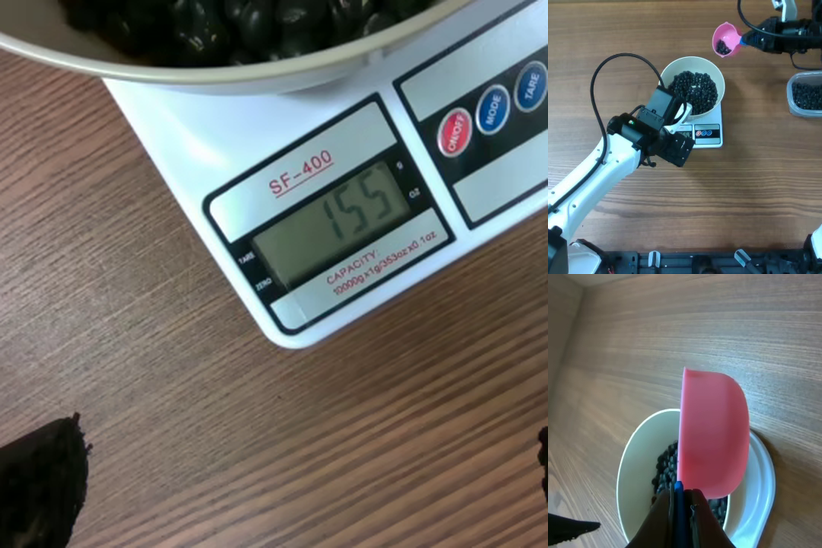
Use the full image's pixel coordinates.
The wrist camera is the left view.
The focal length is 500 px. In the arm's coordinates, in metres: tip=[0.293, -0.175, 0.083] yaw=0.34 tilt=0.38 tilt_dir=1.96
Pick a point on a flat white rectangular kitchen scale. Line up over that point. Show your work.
Flat white rectangular kitchen scale: pixel (205, 144)
Going straight down, the gripper lands at: (329, 345)
Gap right in the image ≈ -0.040 m
Gap up in the image ≈ 0.069 m
Image right, in the arm's axes = (cos(yaw), sin(yaw)) = (cos(0.34), sin(0.34)) = (0.943, 0.333)
Image up, in the arm's axes = (-sin(yaw), cos(yaw)) = (-0.333, 0.943)
Move = gap right × image right + gap up × image up = -0.040 × (0.943, 0.333) + 0.069 × (-0.333, 0.943) = (-0.061, 0.052) m
Target = tip + move = (0.293, -0.175) + (-0.061, 0.052) = (0.232, -0.123) m
Length of the move = √((-0.061)² + 0.052²) = 0.080 m
Lined up to begin with (within 0.02 m)? 0.080 ≥ 0.02, so no
